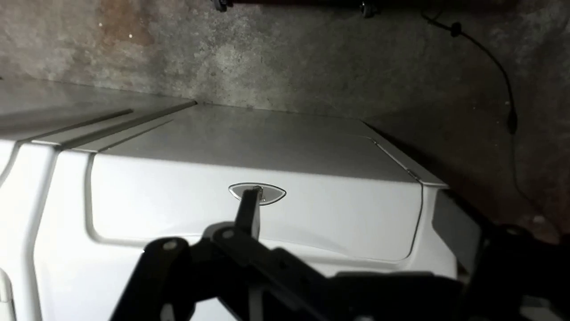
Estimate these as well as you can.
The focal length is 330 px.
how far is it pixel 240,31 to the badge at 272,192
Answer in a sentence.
A string stretched from pixel 240,31 to the badge at 272,192 would measure 0.96 metres.

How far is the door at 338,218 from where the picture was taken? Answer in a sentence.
The camera is separated from the door at 338,218 by 0.53 metres.

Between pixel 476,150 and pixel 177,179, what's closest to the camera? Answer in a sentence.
Looking at pixel 476,150 and pixel 177,179, the camera sits closer to pixel 177,179.

